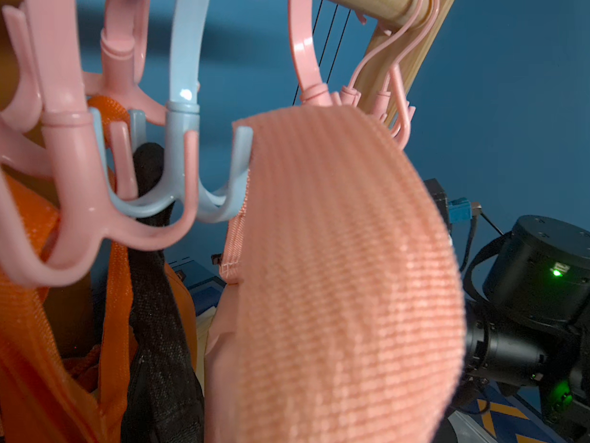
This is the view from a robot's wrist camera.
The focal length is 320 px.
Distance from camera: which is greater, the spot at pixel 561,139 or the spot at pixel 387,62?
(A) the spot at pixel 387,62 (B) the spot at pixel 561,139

(B) the spot at pixel 561,139

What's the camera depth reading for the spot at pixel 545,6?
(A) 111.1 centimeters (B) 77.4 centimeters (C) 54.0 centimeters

(C) 54.0 centimeters

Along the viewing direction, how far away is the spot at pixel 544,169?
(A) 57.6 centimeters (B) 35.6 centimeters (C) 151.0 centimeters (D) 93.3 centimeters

(A) 57.6 centimeters

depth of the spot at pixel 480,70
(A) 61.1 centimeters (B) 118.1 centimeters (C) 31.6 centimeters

(A) 61.1 centimeters

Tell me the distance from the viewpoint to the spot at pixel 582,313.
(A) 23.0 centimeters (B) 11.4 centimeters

(A) 23.0 centimeters

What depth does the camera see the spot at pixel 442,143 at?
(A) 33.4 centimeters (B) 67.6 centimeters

(B) 67.6 centimeters

